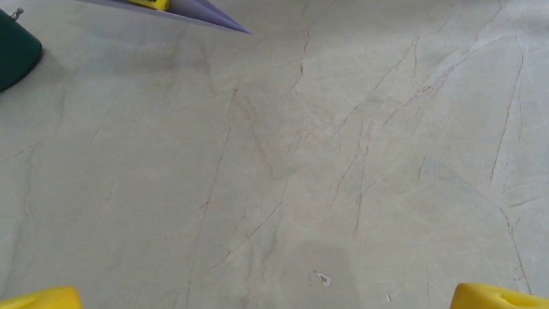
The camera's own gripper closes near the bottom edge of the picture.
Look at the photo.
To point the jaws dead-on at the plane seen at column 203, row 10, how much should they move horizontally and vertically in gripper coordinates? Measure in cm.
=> You'd move 4.9 centimeters left and 5.7 centimeters up.
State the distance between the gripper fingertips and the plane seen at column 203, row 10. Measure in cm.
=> Estimated at 27.1 centimeters.
